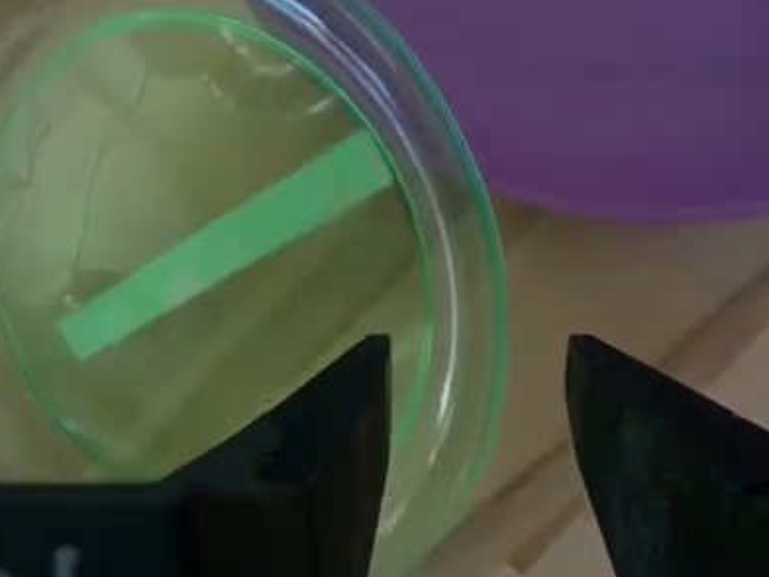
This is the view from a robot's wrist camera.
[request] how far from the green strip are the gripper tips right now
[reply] about 3.2 inches
